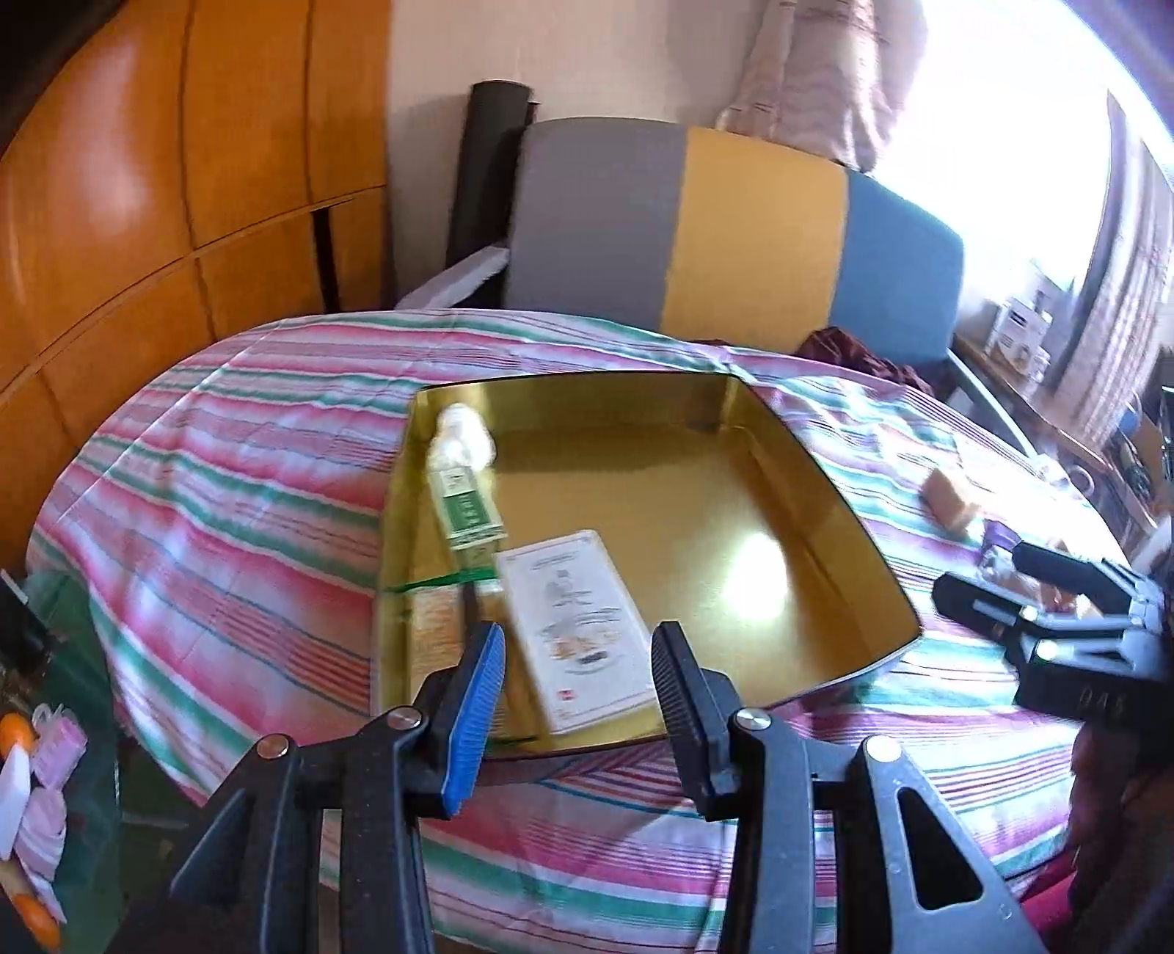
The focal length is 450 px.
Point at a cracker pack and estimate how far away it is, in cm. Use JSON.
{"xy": [434, 646], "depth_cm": 20.7}
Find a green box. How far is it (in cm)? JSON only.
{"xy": [467, 514], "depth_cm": 26.2}
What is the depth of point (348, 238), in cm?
94.6
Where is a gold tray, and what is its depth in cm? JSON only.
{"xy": [800, 470], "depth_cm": 29.9}
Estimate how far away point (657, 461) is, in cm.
35.6
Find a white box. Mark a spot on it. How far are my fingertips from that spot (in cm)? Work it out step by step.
Where the fingertips would meet: at (576, 630), depth ~ 13.1 cm
White box: at (577, 624), depth ~ 19.0 cm
Ahead = object depth - fingertip depth = 19.0 - 13.1 = 5.9 cm
Right of the fingertips ~ 0.0 cm
Down from the fingertips ~ 1.3 cm
Distance = sqrt(ahead**2 + right**2 + down**2) = sqrt(5.9**2 + 0.0**2 + 1.3**2) = 6.0 cm
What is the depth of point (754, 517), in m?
0.318
